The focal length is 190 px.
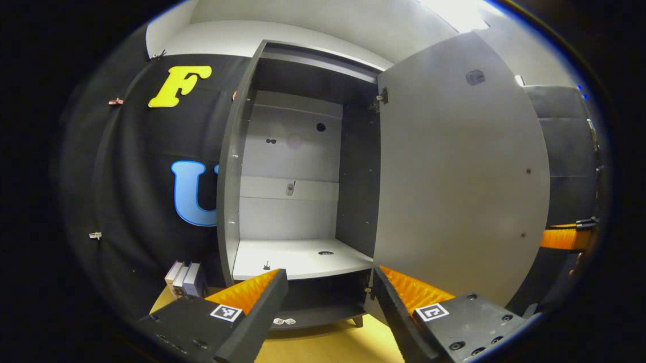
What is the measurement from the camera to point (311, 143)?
0.664 metres

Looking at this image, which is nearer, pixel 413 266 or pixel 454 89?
pixel 454 89

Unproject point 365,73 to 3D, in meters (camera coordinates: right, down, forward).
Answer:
(0.119, -0.358, 0.433)

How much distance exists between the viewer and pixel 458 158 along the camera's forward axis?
24.0 centimetres

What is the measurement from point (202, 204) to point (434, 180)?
78.4 cm

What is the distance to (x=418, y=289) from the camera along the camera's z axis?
0.093 m

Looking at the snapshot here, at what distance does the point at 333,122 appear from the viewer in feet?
2.282

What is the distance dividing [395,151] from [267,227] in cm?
48.7

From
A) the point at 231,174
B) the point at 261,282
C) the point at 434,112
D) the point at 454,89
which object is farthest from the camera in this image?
the point at 231,174

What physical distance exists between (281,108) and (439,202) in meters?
0.619

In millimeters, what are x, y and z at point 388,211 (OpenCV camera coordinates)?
(152, 79, 398)

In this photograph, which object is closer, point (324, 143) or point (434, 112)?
point (434, 112)

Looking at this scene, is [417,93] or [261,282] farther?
[417,93]

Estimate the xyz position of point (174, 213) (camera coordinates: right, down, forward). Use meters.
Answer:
(-0.623, 0.147, 0.563)

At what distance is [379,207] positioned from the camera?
429 millimetres

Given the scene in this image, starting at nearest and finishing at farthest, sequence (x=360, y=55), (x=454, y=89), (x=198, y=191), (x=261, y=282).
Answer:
(x=261, y=282) → (x=454, y=89) → (x=198, y=191) → (x=360, y=55)

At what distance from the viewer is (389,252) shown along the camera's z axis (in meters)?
0.374

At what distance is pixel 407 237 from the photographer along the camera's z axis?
13.09 inches

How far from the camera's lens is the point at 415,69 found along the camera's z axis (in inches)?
12.04

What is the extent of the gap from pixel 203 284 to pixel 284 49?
821 millimetres

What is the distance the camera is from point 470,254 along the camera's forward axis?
19.3 cm

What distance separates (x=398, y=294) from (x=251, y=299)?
97mm

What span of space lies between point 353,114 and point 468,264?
609 millimetres
